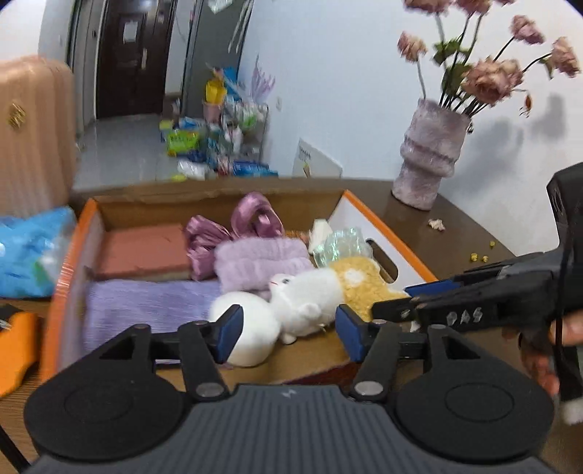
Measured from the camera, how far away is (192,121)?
2.354 metres

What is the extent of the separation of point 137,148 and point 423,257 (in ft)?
9.494

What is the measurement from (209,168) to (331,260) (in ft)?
7.050

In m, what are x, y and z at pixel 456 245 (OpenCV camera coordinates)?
(0.319, 0.004, 0.456)

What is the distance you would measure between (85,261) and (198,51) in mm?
2701

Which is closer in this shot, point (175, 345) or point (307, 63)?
point (175, 345)

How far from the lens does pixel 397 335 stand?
0.296 ft

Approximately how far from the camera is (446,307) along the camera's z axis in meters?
0.128

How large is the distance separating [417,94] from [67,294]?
974 millimetres

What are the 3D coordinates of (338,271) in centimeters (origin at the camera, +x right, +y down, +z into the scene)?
(4.5, 2.5, 25.1)

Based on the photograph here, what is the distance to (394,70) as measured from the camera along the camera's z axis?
78.0cm

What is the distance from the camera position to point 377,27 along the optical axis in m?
0.783

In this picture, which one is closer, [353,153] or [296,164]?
[353,153]

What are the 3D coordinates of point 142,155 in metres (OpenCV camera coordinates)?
(-1.442, -0.859, 2.276)

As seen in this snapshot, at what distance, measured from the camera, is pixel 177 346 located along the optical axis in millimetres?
88

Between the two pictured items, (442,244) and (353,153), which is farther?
(353,153)

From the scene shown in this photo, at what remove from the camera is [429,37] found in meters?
0.602

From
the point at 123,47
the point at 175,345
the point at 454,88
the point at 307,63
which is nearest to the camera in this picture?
the point at 175,345

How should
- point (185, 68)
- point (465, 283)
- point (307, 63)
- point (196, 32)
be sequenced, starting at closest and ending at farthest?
point (465, 283)
point (307, 63)
point (196, 32)
point (185, 68)

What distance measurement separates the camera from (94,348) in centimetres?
14.8

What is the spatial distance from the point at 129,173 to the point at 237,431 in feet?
7.972

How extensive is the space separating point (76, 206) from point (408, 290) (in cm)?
45.7

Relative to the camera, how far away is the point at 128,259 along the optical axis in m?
0.231
